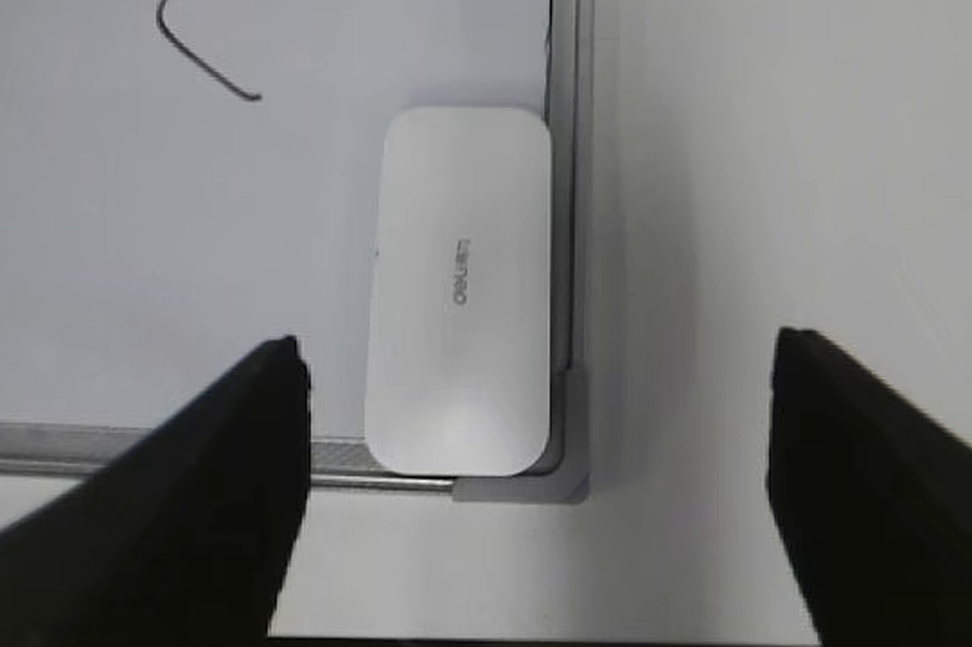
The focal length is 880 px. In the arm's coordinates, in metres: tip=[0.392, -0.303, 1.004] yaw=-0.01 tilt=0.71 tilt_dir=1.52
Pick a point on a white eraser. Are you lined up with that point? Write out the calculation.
White eraser: pixel (459, 317)
Spot straight below the gripper: (509, 437)
Gap right in the picture: about -0.017 m
Gap up in the picture: about 0.041 m
Picture right, in the arm's axes = (cos(yaw), sin(yaw)) = (cos(-0.01), sin(-0.01)) = (1.000, -0.010)
Picture up, in the arm's axes = (-sin(yaw), cos(yaw)) = (0.010, 1.000)
Move = gap right * picture right + gap up * picture up = -0.017 * (1.000, -0.010) + 0.041 * (0.010, 1.000) = (-0.017, 0.041) m
Goal = tip + move = (0.392, -0.303) + (-0.017, 0.041) = (0.375, -0.262) m
Distance to move = sqrt((-0.017)^2 + 0.041^2) = 0.044 m
Lined up (within 0.02 m)? 0.044 >= 0.02, so no
